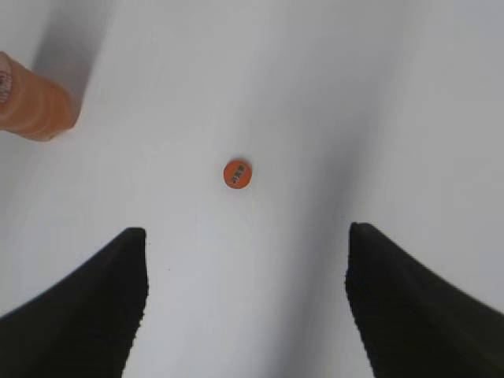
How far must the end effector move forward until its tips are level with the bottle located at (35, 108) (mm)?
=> Roughly 231 millimeters
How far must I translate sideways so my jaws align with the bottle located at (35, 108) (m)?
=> Left: 0.178 meters
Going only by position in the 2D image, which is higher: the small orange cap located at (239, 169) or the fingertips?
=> The small orange cap located at (239, 169)
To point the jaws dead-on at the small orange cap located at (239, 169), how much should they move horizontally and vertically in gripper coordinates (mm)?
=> Left: 7 millimeters, down: 81 millimeters
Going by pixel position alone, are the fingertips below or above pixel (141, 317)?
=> Above
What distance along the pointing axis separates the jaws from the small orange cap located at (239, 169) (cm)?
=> Roughly 25.1 centimeters
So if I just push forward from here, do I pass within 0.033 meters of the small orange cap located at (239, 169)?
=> Nope
